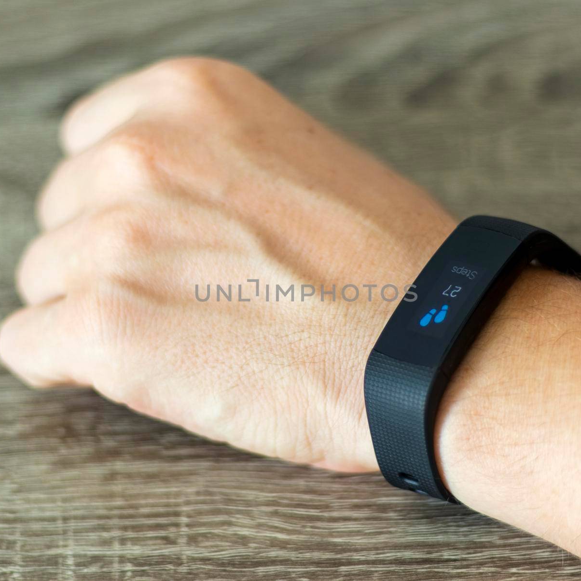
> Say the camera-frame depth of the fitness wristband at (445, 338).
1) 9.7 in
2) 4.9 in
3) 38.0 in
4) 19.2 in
1
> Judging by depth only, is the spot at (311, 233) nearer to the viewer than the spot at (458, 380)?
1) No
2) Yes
1
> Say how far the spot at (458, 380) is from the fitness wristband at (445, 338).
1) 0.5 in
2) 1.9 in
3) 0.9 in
1
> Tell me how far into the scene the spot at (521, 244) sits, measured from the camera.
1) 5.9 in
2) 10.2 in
2
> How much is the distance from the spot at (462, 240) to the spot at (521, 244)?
0.6 in.
